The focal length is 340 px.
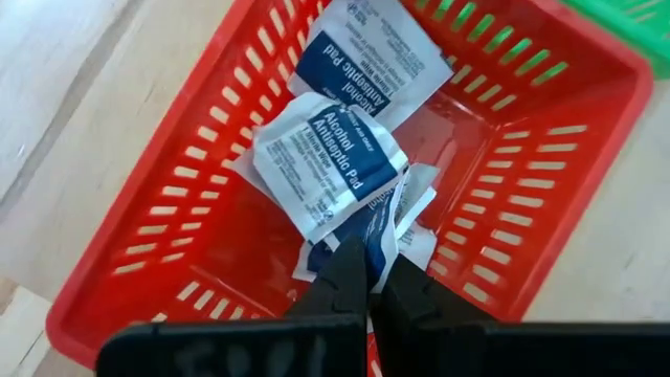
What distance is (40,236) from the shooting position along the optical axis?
5.66 inches

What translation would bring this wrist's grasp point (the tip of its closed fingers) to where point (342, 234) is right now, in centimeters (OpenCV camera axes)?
(-0.8, -0.3, 2.1)

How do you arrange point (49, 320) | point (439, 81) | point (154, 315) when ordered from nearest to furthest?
point (49, 320)
point (154, 315)
point (439, 81)

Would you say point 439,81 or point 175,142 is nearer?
point 175,142

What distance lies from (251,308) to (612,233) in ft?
0.55

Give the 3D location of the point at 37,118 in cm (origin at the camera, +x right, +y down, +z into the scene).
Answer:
(-12.8, -3.1, 14.3)

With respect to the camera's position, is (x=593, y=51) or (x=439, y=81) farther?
(x=439, y=81)

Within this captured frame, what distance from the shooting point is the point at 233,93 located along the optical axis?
0.356 ft

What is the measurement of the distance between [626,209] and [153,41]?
0.23 metres

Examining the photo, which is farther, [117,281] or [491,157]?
[491,157]

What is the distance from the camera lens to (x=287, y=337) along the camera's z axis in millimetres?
35

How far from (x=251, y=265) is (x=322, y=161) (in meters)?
0.06

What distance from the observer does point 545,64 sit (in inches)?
4.38

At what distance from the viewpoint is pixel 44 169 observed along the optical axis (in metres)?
0.14

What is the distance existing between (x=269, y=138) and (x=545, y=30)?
95 mm

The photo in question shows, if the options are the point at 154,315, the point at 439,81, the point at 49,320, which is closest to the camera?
the point at 49,320

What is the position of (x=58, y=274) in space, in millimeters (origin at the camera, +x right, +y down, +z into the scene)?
(-120, 36, 144)

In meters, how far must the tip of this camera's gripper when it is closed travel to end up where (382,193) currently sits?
0.03

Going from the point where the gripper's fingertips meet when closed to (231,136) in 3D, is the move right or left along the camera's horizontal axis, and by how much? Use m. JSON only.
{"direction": "left", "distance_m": 0.048}

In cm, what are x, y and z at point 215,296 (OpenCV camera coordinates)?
(-5.0, 4.3, 13.8)

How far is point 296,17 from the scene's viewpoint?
11.6 centimetres

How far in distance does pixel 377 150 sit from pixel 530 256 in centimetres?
6.2

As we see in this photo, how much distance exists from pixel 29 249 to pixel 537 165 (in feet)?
0.68

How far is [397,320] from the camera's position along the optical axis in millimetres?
71

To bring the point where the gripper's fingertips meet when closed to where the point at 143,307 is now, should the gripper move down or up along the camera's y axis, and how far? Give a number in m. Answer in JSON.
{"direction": "down", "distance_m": 0.019}

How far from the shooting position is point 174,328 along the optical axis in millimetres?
35

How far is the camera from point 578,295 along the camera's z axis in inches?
6.18
